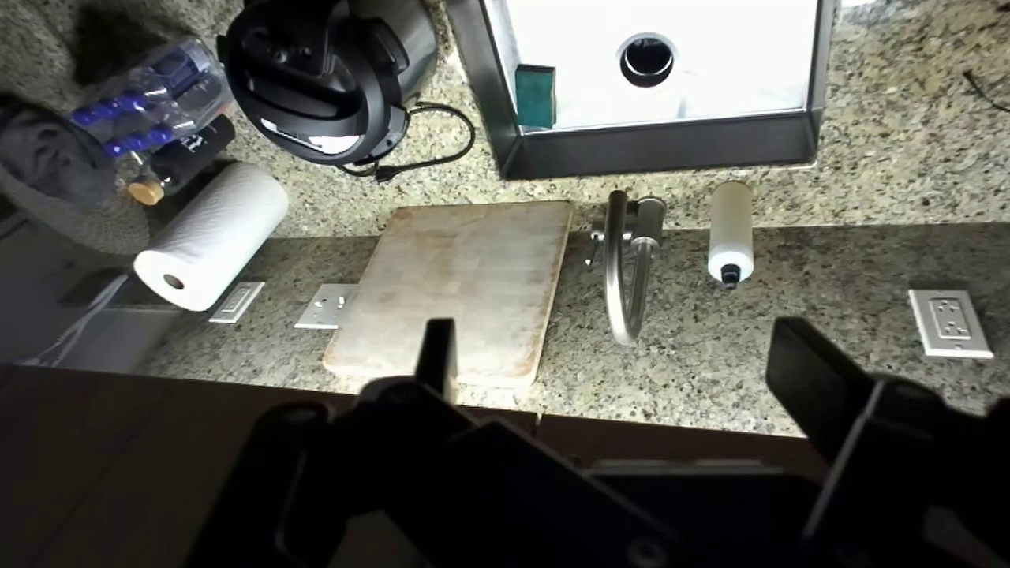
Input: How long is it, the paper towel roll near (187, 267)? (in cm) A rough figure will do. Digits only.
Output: 32
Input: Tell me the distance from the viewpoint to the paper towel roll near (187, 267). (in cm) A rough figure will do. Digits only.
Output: 106
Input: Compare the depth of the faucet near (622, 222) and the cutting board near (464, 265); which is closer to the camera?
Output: faucet
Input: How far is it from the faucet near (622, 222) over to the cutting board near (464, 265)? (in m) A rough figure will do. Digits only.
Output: 0.38
